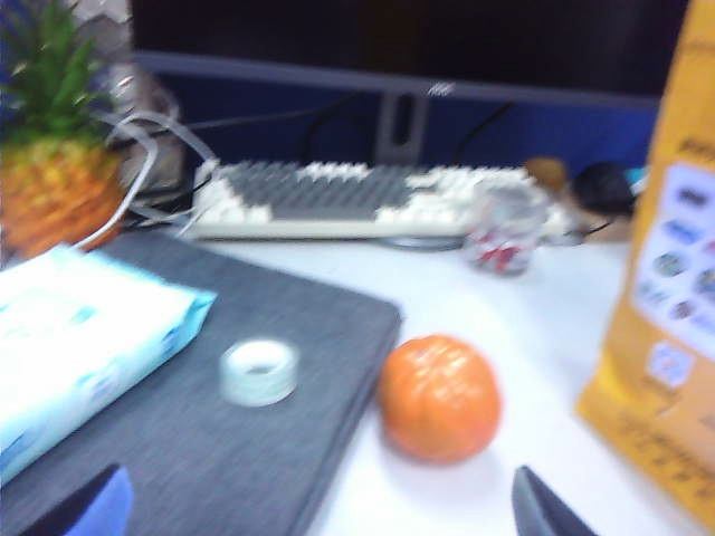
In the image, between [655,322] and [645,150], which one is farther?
[645,150]

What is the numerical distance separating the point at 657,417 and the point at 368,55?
413 mm

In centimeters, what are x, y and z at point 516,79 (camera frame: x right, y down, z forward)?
(16.9, -21.4, 57.5)

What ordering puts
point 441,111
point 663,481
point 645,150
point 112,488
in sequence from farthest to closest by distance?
1. point 645,150
2. point 441,111
3. point 663,481
4. point 112,488

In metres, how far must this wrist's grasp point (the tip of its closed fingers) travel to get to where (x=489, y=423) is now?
0.213

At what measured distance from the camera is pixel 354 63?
0.519 m

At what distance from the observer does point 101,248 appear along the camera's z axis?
451 mm

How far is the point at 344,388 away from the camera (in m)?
0.333

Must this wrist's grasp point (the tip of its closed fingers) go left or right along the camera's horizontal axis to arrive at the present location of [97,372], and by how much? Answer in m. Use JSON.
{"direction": "left", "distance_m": 0.135}

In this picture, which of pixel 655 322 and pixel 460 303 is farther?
pixel 460 303

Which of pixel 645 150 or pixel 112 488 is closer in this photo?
pixel 112 488

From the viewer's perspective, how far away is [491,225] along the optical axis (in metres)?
0.535

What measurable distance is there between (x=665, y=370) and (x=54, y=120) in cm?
47.1

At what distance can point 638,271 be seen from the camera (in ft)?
0.974

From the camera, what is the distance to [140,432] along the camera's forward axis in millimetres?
284

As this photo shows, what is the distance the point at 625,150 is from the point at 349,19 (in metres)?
0.538

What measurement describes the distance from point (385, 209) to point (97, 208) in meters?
0.295

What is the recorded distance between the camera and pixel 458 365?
296 millimetres

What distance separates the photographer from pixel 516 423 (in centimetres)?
35.6

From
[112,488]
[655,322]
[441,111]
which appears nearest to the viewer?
[112,488]

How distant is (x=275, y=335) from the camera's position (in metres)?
0.375

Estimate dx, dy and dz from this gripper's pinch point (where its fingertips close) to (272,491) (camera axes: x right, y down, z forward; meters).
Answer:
(-0.039, 0.076, 0.165)

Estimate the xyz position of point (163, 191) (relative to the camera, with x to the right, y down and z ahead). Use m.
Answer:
(-0.227, -0.087, 0.568)

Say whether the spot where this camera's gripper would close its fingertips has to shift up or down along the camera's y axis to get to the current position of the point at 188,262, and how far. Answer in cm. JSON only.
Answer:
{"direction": "up", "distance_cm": 4.4}

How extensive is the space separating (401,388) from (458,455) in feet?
0.159

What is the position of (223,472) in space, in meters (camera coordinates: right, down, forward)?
(-0.075, 0.106, 0.266)

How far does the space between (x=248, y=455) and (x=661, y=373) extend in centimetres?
23.5
